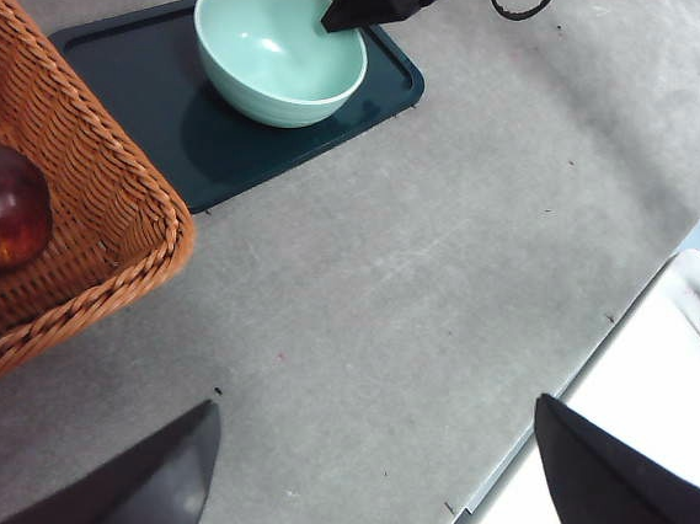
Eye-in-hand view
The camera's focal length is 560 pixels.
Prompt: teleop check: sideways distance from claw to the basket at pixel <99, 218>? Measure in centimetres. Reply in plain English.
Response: The arm's lateral step to align the jaws with the basket at pixel <99, 218> is 16.5 centimetres to the left.

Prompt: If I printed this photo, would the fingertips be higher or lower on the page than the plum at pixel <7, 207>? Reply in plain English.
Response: The fingertips are lower in the photo.

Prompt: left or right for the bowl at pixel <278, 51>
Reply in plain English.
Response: The lateral correction needed for the bowl at pixel <278, 51> is to the left.

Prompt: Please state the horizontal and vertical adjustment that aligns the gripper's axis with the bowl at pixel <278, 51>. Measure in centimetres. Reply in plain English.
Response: To center the bowl at pixel <278, 51> on the tool axis, the gripper moves 8.2 centimetres to the left and 8.5 centimetres up.

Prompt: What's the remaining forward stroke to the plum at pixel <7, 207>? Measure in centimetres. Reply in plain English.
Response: The along-axis distance from the fingertips to the plum at pixel <7, 207> works out to 16.0 centimetres.

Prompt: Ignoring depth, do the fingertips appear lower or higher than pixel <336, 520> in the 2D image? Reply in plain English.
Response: The fingertips are higher in the 2D image.

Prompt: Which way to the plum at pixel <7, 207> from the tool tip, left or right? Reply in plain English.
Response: For alignment with the plum at pixel <7, 207>, the direction of travel is left.

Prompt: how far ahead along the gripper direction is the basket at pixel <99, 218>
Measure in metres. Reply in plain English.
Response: Measured along the approach axis, the fingertips are short of the basket at pixel <99, 218> by 0.214 metres.

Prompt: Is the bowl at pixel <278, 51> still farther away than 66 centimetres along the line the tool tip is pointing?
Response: No

